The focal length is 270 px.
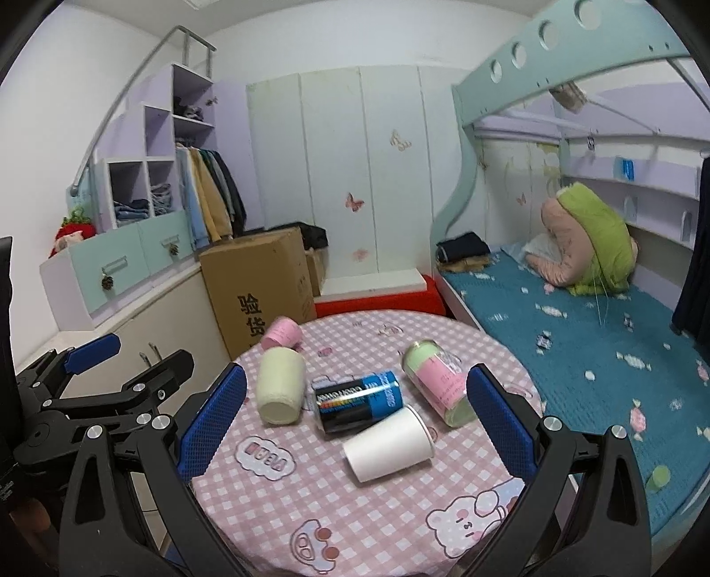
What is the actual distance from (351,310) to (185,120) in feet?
4.97

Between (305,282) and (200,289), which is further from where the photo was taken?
(305,282)

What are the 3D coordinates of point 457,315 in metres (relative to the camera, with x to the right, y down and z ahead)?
(0.541, 0.139, 1.364)

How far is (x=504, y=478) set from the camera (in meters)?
0.22

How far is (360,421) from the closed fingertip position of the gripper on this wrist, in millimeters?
231

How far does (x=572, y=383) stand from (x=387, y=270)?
1.42 meters

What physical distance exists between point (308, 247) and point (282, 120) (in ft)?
2.93

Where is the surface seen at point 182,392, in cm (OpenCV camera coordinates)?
(-70.6, 42.5, 91.0)

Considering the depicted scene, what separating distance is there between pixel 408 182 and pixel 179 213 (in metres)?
1.37

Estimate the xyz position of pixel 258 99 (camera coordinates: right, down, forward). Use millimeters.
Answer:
(-652, -1284, 1451)

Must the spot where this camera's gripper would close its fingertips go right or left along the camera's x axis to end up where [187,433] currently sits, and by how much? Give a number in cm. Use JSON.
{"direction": "left", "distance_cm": 5.2}

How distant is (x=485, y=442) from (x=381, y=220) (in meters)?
1.62

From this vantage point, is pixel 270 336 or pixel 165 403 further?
pixel 165 403

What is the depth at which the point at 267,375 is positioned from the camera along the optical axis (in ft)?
1.20

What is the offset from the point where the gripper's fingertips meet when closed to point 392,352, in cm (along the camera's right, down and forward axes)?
(7.0, 8.3, 37.2)

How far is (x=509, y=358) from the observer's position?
416 millimetres

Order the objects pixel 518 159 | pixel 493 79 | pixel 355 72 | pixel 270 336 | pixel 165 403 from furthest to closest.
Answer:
pixel 518 159 → pixel 355 72 → pixel 493 79 → pixel 165 403 → pixel 270 336

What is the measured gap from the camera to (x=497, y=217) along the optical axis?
1.71m

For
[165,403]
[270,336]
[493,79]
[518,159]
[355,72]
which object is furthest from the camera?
[518,159]

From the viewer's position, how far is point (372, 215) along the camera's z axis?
1.75m

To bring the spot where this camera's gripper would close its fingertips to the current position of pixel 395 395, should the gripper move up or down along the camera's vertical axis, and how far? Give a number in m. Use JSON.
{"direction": "down", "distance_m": 0.098}

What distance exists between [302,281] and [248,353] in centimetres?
80.0

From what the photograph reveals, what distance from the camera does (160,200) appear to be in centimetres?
104.6

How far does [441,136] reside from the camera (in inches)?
60.65

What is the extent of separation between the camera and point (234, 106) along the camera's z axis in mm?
1402

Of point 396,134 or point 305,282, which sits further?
point 396,134

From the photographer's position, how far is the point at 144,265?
88.9 centimetres
